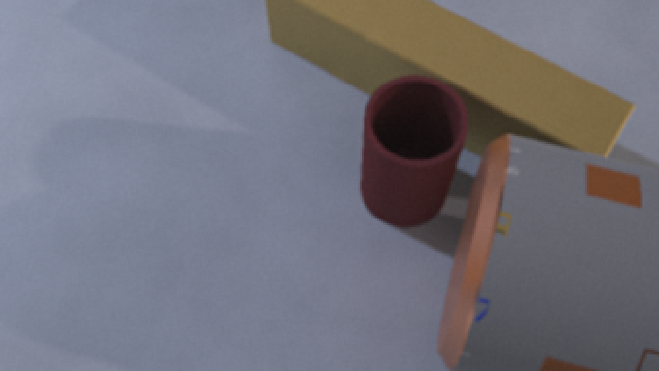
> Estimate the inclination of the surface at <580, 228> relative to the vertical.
approx. 88 degrees
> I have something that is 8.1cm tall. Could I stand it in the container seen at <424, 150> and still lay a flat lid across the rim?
no
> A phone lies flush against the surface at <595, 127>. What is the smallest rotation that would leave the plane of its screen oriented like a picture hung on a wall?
approx. 90 degrees
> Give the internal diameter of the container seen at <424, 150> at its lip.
approx. 2.9cm
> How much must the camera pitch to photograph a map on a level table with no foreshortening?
approx. 24 degrees
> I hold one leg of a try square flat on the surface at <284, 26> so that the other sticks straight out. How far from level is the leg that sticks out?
approx. 0 degrees
